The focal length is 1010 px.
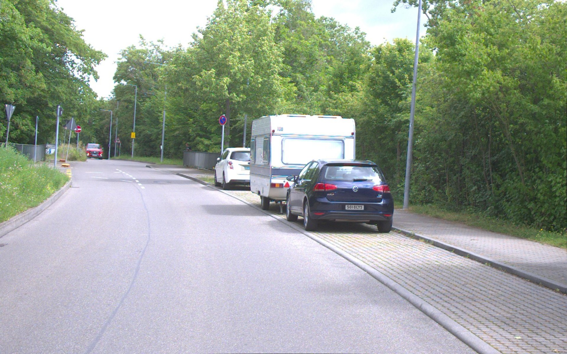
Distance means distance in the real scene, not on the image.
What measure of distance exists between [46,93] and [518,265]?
1962 inches

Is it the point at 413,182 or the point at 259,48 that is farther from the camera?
the point at 259,48

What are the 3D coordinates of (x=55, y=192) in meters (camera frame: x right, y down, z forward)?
(-6.20, 0.52, 27.69)

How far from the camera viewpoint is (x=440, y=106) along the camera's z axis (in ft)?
97.7

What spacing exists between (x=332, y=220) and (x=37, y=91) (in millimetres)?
43900

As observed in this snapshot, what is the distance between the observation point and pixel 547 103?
22515 mm

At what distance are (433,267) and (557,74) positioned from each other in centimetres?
684

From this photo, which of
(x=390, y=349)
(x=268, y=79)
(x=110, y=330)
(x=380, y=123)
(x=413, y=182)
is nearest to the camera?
(x=390, y=349)

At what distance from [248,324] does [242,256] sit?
6.19 m

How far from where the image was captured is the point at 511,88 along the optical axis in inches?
783

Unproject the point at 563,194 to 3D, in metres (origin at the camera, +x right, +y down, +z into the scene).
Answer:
(5.55, 0.41, 19.91)

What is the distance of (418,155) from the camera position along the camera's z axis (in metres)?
27.4

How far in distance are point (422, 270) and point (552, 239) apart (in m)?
5.37

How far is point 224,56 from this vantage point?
1764 inches

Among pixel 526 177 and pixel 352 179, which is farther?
pixel 526 177

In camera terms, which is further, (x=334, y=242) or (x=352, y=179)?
(x=352, y=179)

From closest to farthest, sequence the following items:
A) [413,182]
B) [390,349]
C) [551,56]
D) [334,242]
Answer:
[390,349] < [334,242] < [551,56] < [413,182]

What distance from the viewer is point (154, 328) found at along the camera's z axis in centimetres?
922

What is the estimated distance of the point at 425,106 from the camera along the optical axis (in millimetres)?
29137

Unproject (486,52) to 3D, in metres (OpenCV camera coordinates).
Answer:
(4.27, -2.50, 21.13)

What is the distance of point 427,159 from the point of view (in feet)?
102

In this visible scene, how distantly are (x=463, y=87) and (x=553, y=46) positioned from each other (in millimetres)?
3985

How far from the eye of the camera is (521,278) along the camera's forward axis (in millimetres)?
13431
